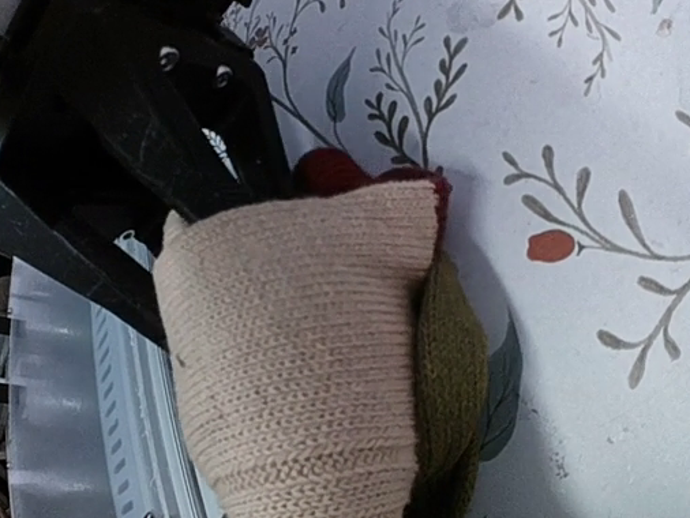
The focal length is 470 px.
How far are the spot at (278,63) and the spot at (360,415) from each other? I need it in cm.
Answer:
Roughly 15.4 cm in a straight line.
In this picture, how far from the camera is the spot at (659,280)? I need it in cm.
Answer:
It's roughly 7.3 cm from the lens.
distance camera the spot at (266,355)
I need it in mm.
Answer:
Its depth is about 69 mm.
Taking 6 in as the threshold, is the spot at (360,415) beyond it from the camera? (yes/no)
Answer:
no
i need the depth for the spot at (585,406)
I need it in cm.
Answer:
Depth: 7.7 cm.
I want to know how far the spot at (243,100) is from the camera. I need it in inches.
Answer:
Around 4.7 in.
